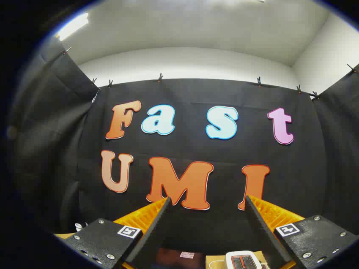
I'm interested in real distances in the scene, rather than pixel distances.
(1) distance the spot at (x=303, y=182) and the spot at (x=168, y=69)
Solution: approx 2229mm
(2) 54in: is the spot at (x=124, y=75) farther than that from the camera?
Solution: Yes.
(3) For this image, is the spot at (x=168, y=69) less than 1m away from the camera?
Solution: No.
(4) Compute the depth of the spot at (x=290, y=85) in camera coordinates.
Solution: 1592mm or so.
